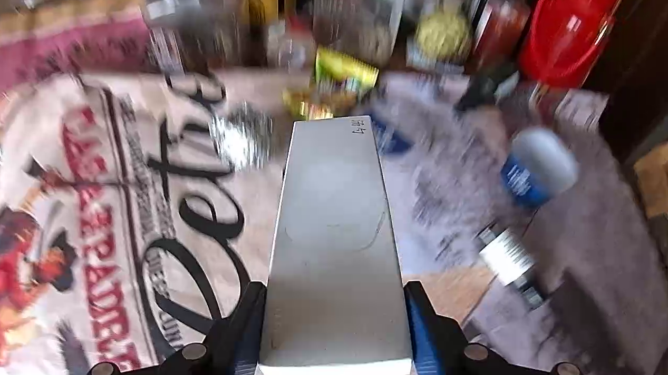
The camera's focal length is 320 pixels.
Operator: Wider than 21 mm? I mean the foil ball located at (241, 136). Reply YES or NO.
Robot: YES
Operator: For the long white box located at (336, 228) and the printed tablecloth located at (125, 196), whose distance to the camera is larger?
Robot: That would be the printed tablecloth.
